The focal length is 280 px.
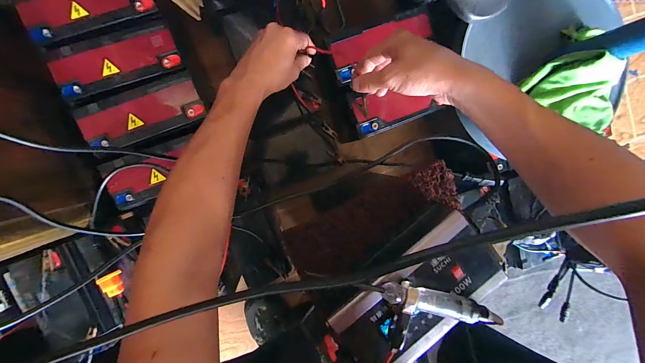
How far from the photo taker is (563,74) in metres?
0.398

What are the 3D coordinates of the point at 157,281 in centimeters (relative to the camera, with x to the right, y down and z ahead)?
(-14.3, 8.6, 24.4)

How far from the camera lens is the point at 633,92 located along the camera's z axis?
0.766m

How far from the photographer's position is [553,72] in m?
0.406

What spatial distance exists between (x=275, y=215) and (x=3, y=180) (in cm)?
33.5

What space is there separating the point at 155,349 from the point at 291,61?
356 millimetres

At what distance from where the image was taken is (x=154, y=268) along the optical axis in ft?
0.808

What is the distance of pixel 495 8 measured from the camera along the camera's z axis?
1.197ft

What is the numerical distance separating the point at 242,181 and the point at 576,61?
49.6cm

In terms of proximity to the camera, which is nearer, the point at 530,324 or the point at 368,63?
the point at 368,63

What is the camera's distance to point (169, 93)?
43.0 centimetres

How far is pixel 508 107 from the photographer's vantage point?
27.3cm

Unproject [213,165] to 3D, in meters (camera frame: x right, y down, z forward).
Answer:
(-0.117, -0.017, 0.303)

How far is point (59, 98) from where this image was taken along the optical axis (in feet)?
1.368

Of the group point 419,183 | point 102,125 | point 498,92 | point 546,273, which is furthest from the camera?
point 546,273

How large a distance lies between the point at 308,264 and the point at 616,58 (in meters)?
0.466

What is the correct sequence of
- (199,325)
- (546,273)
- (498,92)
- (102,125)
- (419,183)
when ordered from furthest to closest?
(546,273) → (102,125) → (419,183) → (498,92) → (199,325)

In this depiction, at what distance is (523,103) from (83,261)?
2.014 ft

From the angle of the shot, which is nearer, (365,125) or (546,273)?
(365,125)

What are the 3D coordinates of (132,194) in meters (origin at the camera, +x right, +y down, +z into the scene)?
(-0.293, 0.020, 0.437)

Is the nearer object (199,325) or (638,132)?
(199,325)

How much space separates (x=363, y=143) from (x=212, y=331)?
486 millimetres

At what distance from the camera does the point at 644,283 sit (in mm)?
233
